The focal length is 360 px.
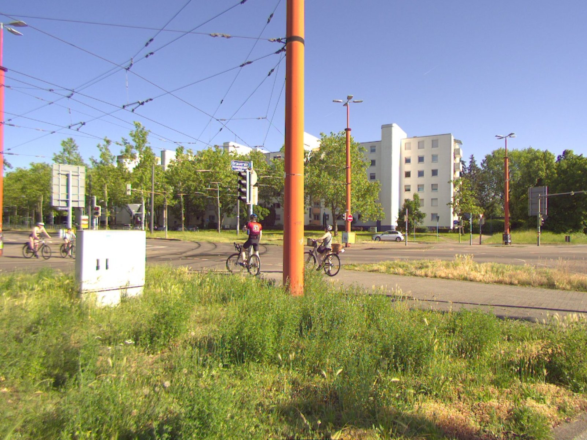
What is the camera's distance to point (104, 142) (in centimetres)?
5218

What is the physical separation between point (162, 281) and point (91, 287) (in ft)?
6.63

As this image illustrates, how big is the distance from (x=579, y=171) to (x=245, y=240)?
6436 centimetres

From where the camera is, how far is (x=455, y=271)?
11.1 meters

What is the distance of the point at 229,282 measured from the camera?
7.84 meters

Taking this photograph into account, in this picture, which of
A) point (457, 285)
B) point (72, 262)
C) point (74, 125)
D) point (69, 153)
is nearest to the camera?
point (72, 262)

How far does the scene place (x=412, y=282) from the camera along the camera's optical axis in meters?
9.77

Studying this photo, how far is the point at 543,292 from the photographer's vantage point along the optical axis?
26.7ft

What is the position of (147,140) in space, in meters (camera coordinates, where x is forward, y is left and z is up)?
(47.94, 18.78, 9.90)

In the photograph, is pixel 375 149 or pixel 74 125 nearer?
pixel 74 125

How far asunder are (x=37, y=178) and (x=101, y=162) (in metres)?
21.8

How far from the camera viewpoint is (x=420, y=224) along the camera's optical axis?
6559 cm

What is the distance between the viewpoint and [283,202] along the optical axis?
25.1 ft

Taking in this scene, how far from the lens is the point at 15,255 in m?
19.5

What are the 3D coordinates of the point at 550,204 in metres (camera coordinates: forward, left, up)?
(56.58, -41.95, 2.51)

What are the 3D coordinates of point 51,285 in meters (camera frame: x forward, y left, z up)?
(6.63, 4.26, -1.12)

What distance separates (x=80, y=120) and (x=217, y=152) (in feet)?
130

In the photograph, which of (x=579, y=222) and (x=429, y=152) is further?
(x=429, y=152)

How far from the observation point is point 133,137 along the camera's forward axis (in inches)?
1802

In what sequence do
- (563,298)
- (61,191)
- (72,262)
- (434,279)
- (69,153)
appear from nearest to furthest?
(72,262), (563,298), (434,279), (61,191), (69,153)

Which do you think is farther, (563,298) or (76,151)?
(76,151)

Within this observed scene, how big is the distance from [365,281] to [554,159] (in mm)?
85165

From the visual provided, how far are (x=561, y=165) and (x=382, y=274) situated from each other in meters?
66.8
